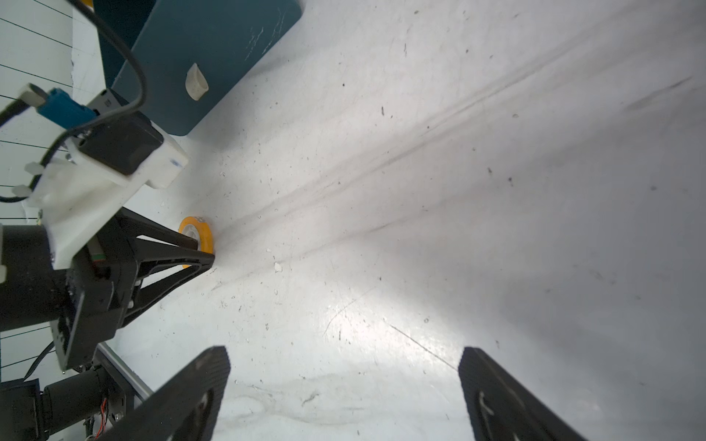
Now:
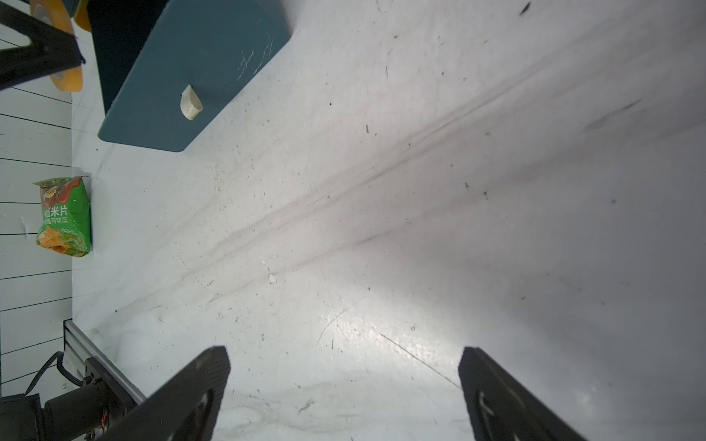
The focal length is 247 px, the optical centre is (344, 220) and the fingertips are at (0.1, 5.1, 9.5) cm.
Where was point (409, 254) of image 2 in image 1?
[424, 244]
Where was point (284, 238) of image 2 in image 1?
[291, 226]
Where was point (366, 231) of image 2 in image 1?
[378, 219]
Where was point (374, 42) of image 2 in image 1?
[393, 18]
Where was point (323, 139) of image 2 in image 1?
[335, 122]
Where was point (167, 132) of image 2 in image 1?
[171, 113]
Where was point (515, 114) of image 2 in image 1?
[546, 94]
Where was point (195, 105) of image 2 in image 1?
[201, 85]
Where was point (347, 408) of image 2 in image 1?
[354, 401]
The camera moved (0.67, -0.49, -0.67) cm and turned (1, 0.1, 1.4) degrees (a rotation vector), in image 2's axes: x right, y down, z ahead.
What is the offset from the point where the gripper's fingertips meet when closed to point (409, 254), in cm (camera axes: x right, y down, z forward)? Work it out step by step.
In image 1: (424, 244)
Lens distortion: small
Without the rotation = (424, 244) rotated by (-1, -0.1, -1.4) degrees = (424, 246)
Disparity in x = 424 − 409 = 15 px
Pixels from centre = 424 − 344 = 80 px
Depth = (focal length × move right − pixels from centre × move ahead) / disparity = (247 × 0.67 − 80 × (-0.67)) / 15 = (165.49 − (-53.6)) / 15 = 219.09 / 15 = 14.6 cm
Right of the camera = (x − centre x) × depth / focal length = (409 − 344) × 14.6 / 247 = 3.8 cm
Down from the camera = (y − centre y) × depth / focal length = (254 − 220) × 14.6 / 247 = 2.0 cm
Offset = (right, down, depth) − fingertips = (3.8, 2.0, 14.6) − (0.1, 5.1, 9.5) = (3.7, -3.1, 5.1) cm
Between the fingers? no
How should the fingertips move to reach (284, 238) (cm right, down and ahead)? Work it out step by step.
In image 1: (291, 226)
Lens distortion: small
Without the rotation = (291, 226) rotated by (-1, -0.1, -1.4) degrees = (291, 232)
Disparity in x = 291 − 284 = 7 px, too small to triangulate
Depth by eye ≈ 19.1 cm
Right of the camera = (x − centre x) × depth / focal length = (284 − 344) × 19.1 / 247 = -4.6 cm
Down from the camera = (y − centre y) × depth / focal length = (238 − 220) × 19.1 / 247 = 1.4 cm
Offset = (right, down, depth) − fingertips = (-4.6, 1.4, 19.1) − (0.1, 5.1, 9.5) = (-4.7, -3.7, 9.6) cm
Between the fingers? no
